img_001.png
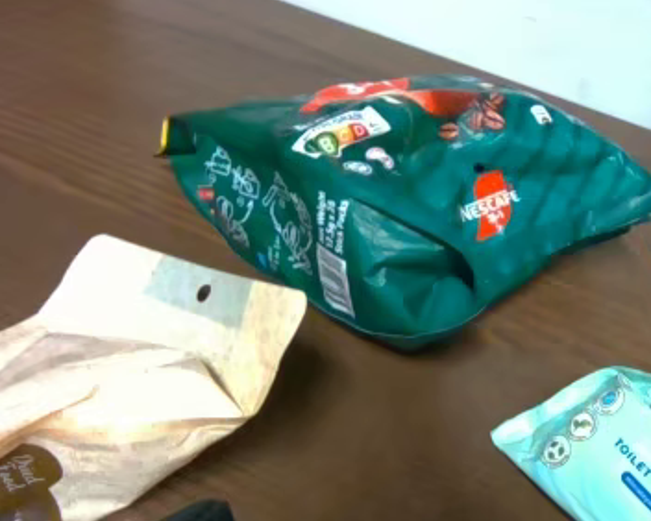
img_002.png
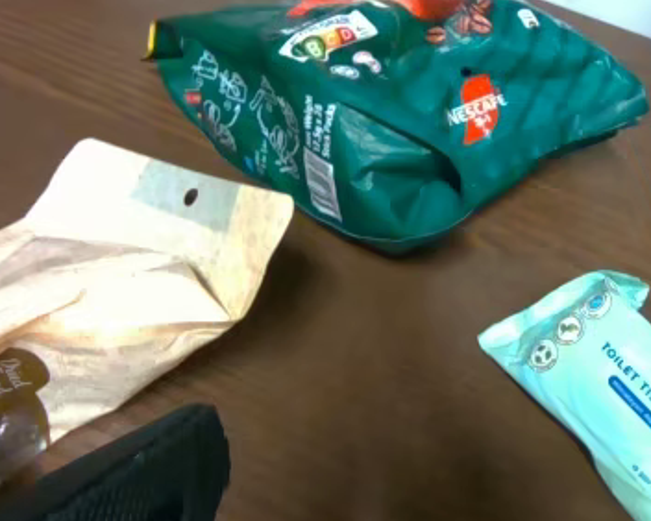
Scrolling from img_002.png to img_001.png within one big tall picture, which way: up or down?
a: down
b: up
b
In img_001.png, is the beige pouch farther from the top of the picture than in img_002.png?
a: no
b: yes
b
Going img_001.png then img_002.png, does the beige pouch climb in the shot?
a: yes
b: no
a
